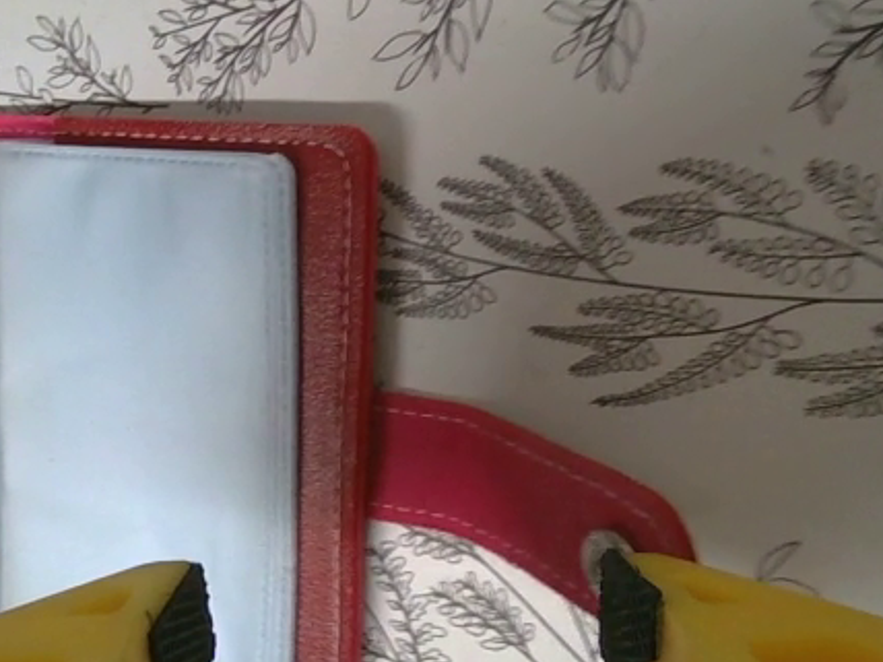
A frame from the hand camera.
Point the gripper at the card holder located at x=93, y=300: going by the camera picture, up or down? Use a full sentence. To be aimed dead at the card holder located at x=93, y=300, I should move in my camera view up.
How far to go forward till I'm level with the card holder located at x=93, y=300? No need to be exact. Use a full sentence. The along-axis distance from the fingertips to the card holder located at x=93, y=300 works out to 5cm.
Figure out whether the card holder located at x=93, y=300 lies left or right of the hand. Use a full sentence. Relative to my fingers, the card holder located at x=93, y=300 is on my left.
